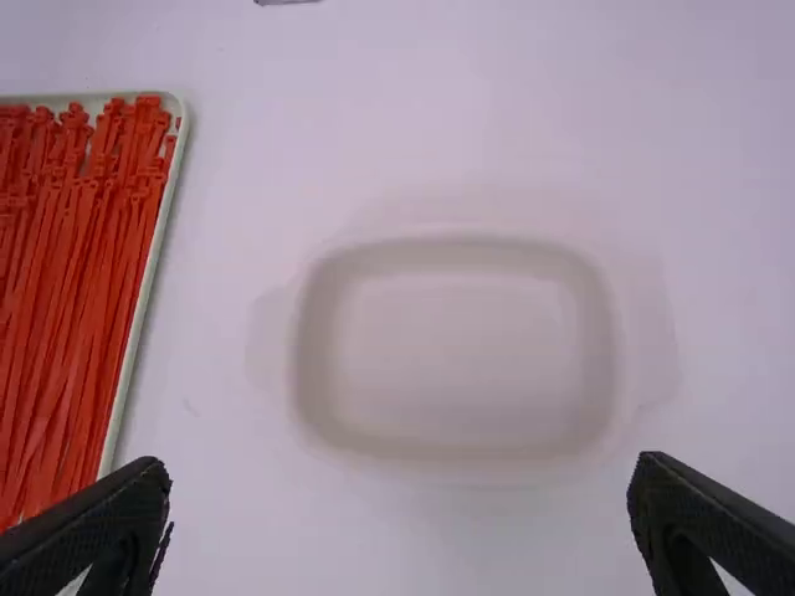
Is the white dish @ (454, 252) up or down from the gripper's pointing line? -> Go down.
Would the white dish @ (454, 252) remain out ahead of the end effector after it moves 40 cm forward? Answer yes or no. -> no
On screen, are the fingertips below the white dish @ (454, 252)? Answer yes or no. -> Yes.
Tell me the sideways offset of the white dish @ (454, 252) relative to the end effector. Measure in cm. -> Should be 3.3 cm to the right.
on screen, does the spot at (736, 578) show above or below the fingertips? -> The spot at (736, 578) appears below the fingertips in the image.
